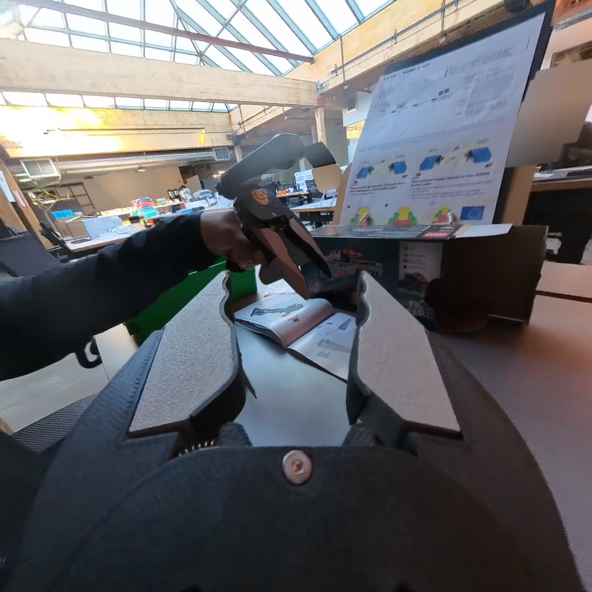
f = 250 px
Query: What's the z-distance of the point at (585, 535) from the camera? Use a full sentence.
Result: The point at (585, 535) sits 0.162 m from the camera.
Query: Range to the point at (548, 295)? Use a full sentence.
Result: The range from the camera to the point at (548, 295) is 0.415 m.
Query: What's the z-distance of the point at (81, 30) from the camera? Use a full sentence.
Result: The distance between the lens and the point at (81, 30) is 4.053 m.
